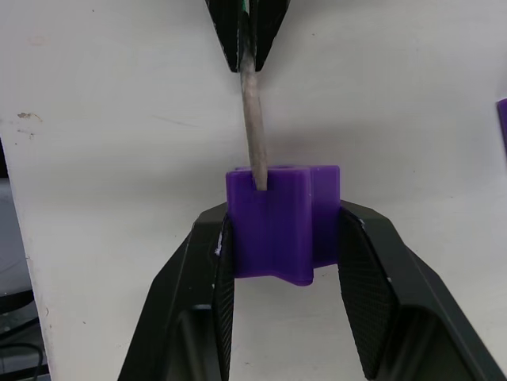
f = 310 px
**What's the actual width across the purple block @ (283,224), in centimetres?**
2.9

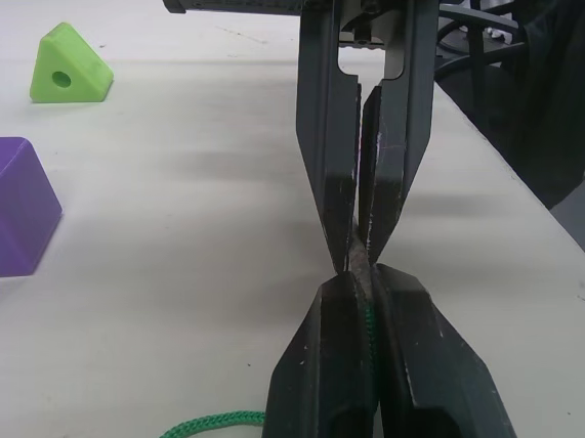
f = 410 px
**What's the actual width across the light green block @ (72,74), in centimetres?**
3.2

